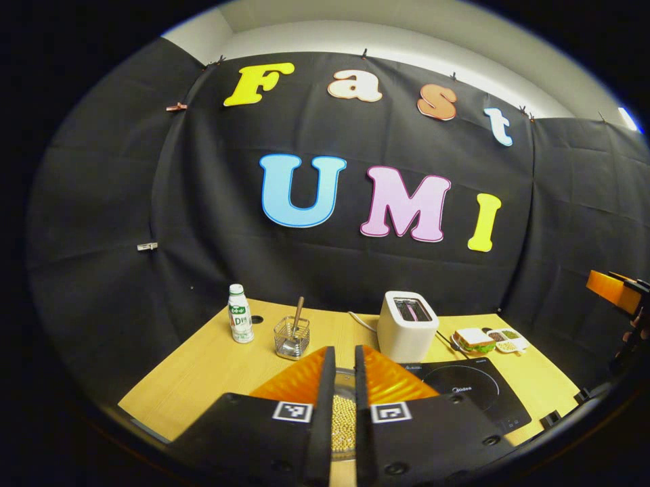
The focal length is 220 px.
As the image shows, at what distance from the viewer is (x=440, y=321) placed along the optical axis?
0.714 m

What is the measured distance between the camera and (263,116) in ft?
2.432

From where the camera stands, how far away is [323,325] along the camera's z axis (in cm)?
70.3

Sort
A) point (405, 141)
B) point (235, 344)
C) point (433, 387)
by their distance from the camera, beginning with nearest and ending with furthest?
point (433, 387), point (235, 344), point (405, 141)

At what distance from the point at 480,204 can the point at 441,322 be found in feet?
1.938

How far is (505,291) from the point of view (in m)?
0.802

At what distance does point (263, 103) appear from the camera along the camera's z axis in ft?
2.396

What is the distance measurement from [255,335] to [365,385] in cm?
63.0

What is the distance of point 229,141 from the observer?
762 millimetres

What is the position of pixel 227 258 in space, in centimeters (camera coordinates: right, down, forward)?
(-40.7, 6.7, 83.9)

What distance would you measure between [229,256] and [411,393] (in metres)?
0.881

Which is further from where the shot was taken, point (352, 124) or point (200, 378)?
point (352, 124)

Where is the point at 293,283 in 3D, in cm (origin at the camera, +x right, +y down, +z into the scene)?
(-12.9, 18.0, 85.4)

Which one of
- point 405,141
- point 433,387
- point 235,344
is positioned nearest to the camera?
point 433,387

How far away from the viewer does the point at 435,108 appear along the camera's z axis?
2.186 feet

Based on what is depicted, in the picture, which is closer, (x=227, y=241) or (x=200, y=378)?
(x=200, y=378)

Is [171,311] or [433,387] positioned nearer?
[433,387]

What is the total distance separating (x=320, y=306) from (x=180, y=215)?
30.48 inches

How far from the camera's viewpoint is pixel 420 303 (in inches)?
23.02

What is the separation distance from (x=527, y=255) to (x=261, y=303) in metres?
1.295

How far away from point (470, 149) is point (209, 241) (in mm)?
1209

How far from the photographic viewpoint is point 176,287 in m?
0.839

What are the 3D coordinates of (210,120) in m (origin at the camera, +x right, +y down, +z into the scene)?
(-0.551, -0.643, 0.747)
